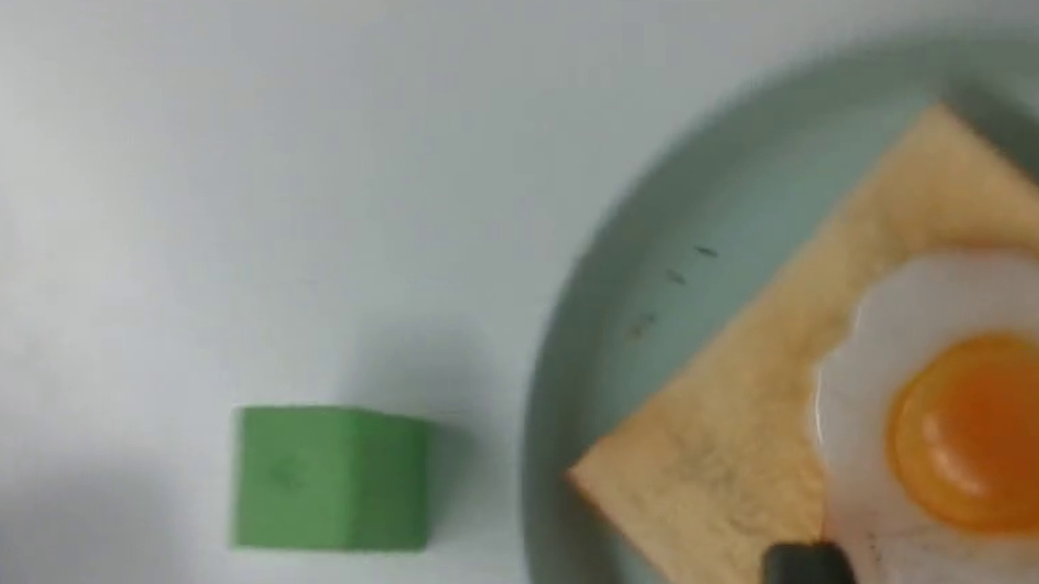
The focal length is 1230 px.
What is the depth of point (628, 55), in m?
0.31
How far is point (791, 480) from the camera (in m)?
0.26
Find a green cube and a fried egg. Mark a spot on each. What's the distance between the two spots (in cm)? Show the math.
Green cube: at (327, 461), depth ≈ 29.2 cm
Fried egg: at (992, 375), depth ≈ 23.9 cm
Difference across the image ≈ 14.2 cm
Depth difference = 29.2 - 23.9 = 5.3 cm
Total distance = sqrt(difference across the image^2 + depth difference^2) = sqrt(14.2^2 + 5.3^2) = 15.2 cm
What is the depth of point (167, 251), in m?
0.36
